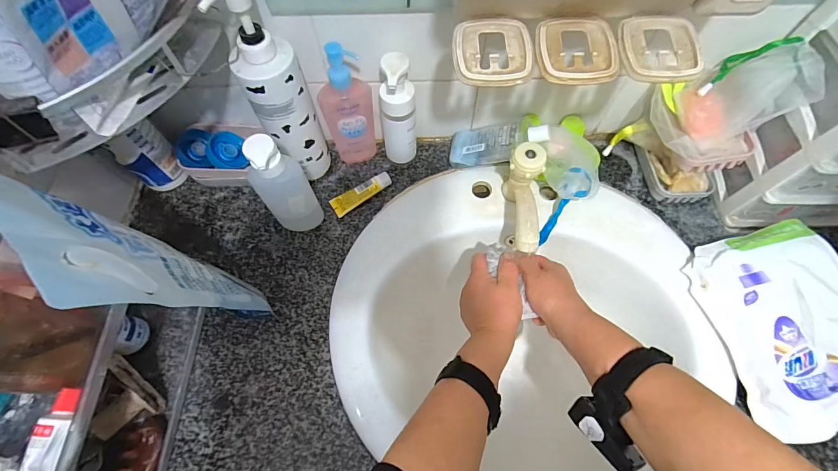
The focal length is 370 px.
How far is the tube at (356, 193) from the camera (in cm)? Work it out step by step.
Edges: (333, 210), (389, 177)
Real size ≈ 9.7 cm
Size in pixels = √((389 - 333)² + (210 - 177)²) = 65 px
Distance = focal length × real size / size in pixels = 370 × 9.7 / 65 = 55.2 cm
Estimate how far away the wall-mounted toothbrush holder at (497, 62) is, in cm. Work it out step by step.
Edges: (452, 52), (533, 52)
Real size ≈ 7.4 cm
Size in pixels = 533 - 452 = 81 px
Distance = focal length × real size / size in pixels = 370 × 7.4 / 81 = 33.8 cm
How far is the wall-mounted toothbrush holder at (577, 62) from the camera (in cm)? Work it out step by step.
Edges: (536, 51), (618, 51)
Real size ≈ 7.4 cm
Size in pixels = 618 - 536 = 82 px
Distance = focal length × real size / size in pixels = 370 × 7.4 / 82 = 33.4 cm
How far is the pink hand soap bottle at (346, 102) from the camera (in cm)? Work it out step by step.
Edges: (338, 42), (350, 163)
Real size ≈ 16.4 cm
Size in pixels = √((350 - 338)² + (163 - 42)²) = 122 px
Distance = focal length × real size / size in pixels = 370 × 16.4 / 122 = 49.7 cm
